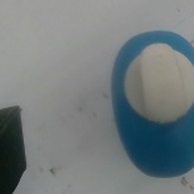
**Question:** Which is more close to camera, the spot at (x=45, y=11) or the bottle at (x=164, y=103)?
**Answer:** From the camera's viewpoint, the closer of the spot at (x=45, y=11) and the bottle at (x=164, y=103) is the bottle at (x=164, y=103).

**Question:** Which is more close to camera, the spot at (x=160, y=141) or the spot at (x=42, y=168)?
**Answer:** From the camera's viewpoint, the closer of the spot at (x=160, y=141) and the spot at (x=42, y=168) is the spot at (x=160, y=141).

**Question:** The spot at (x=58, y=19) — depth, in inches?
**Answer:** From the lens, the spot at (x=58, y=19) is about 13.4 inches away.

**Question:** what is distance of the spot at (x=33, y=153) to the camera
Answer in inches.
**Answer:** The scene depth at the spot at (x=33, y=153) is 13.0 inches.

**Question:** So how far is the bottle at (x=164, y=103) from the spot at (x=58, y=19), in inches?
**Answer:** The actual distance between the bottle at (x=164, y=103) and the spot at (x=58, y=19) is close to 9.8 inches.

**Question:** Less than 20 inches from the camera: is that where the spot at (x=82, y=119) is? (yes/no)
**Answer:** yes

